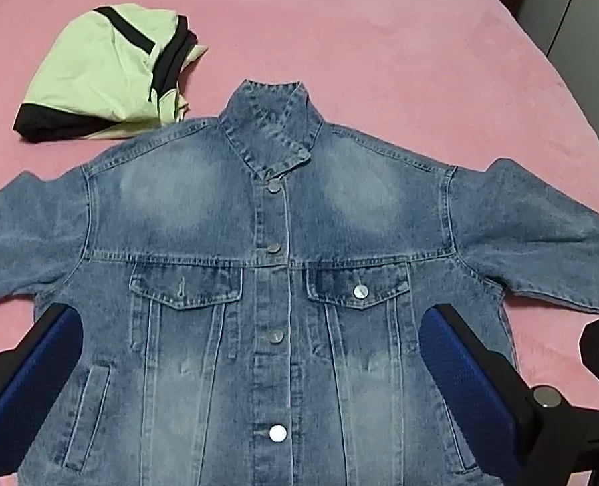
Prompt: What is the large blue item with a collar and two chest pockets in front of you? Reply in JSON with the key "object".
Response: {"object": "denim jacket"}

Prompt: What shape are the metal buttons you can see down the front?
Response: The metal buttons are round.

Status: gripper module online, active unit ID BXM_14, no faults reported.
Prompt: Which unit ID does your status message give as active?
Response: The active unit ID is BXM_14.

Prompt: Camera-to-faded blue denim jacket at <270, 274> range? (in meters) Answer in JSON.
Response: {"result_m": 0.468}

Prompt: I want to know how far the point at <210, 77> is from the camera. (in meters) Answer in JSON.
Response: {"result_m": 0.648}

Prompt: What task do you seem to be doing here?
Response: I seem to be handling or folding a piece of clothing laid out flat.

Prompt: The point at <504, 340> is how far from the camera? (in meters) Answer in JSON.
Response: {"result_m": 0.430}

